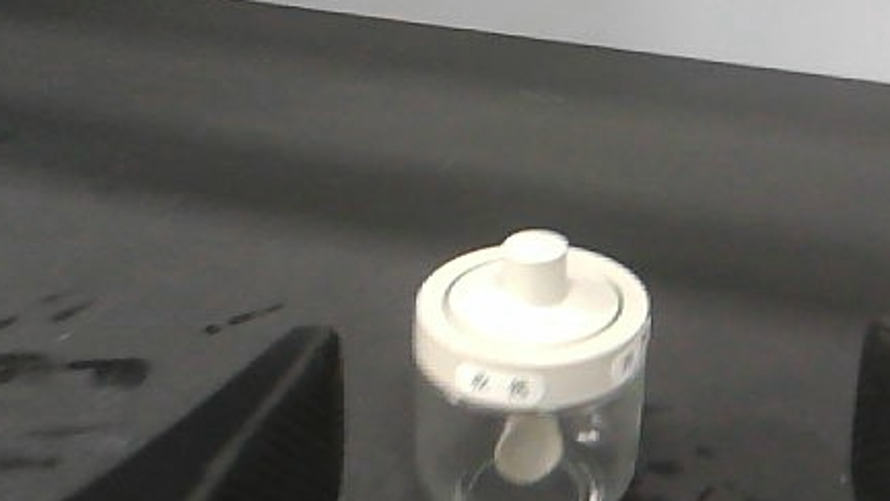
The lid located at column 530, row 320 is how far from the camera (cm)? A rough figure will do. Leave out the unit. 34
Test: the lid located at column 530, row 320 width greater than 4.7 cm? Yes.
